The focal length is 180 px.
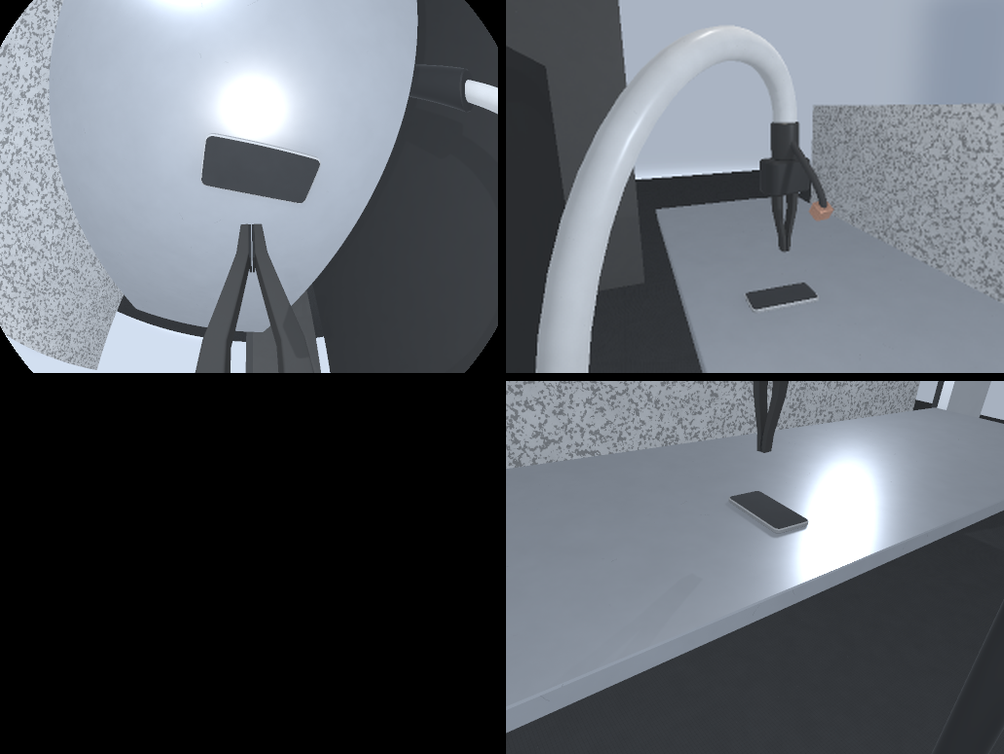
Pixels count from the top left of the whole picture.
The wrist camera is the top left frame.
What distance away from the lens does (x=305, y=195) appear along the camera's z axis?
0.766 feet

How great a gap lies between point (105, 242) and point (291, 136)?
1.511 ft

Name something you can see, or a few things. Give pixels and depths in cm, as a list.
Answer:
- phone (258, 168): 21.4 cm

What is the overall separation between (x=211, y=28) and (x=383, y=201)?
70.1 cm

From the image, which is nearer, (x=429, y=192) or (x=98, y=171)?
(x=98, y=171)

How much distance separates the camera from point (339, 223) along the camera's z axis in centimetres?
27.2

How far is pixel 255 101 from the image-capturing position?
182 millimetres

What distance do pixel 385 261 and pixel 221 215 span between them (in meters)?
0.583

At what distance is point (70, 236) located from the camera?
32.7cm

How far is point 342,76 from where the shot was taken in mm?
161

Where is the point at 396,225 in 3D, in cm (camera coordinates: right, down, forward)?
(49.0, 13.1, 43.9)

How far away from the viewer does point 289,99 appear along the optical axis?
0.590 ft

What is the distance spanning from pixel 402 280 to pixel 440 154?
1.286 feet

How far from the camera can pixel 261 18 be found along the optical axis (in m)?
0.131

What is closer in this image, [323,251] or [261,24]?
[261,24]

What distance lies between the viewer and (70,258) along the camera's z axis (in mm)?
316

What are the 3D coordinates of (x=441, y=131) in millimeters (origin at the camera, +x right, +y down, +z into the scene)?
(550, -157, 274)

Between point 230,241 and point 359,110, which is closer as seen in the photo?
point 359,110
